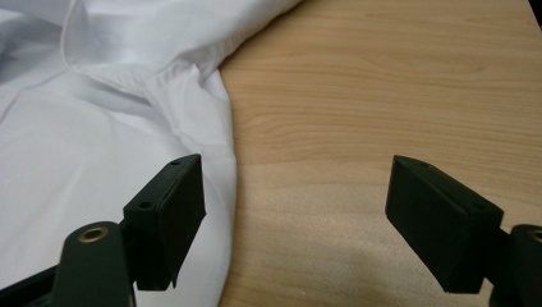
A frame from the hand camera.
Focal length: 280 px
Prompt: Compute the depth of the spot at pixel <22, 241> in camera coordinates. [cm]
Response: 14.2 centimeters

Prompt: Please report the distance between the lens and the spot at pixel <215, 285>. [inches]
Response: 4.7 inches

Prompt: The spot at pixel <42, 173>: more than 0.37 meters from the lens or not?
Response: No

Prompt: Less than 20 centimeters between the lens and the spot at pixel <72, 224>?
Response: Yes

